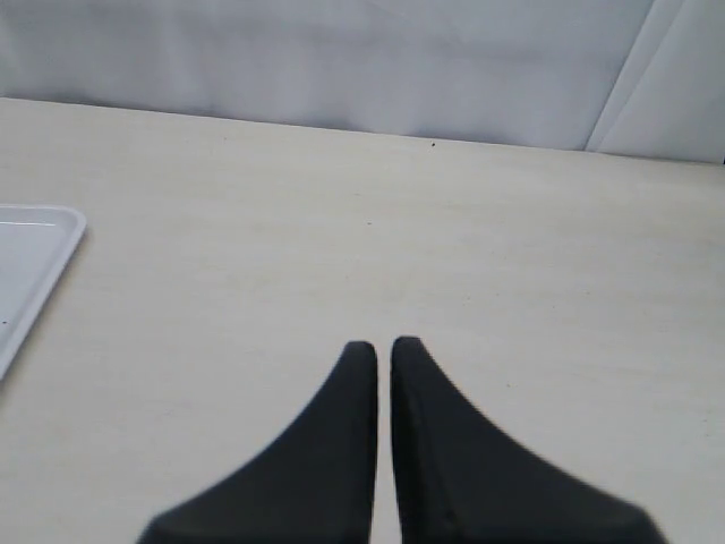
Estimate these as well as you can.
Checking: how far is the point at (x=221, y=94) from my camera right now? Reply in plain English. -> The distance between the camera and the point at (x=221, y=94) comes out to 69.0 cm.
Can you tell if the point at (x=138, y=494) is closer to the camera than the point at (x=636, y=143)? (yes/no) -> yes
Please tell me the depth of the point at (x=555, y=36) as seen from the camera. Reply in plain English. -> Looking through the camera, the point at (x=555, y=36) is about 63.3 cm away.
